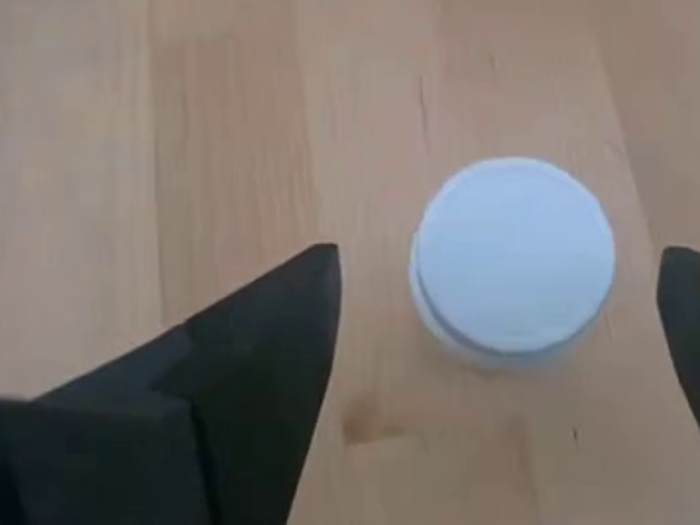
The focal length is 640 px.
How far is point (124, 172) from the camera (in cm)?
19.1
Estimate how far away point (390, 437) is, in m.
0.168
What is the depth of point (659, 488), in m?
0.163
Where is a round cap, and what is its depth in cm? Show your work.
Pixel: (512, 252)
Edge pixels: (512, 158), (512, 366)
Span in the image = 366 − 158 = 208 px
Actual span ≈ 3.5 cm
Depth = focal length × actual span / span in the image = 640 × 3.5 / 208 = 10.8 cm
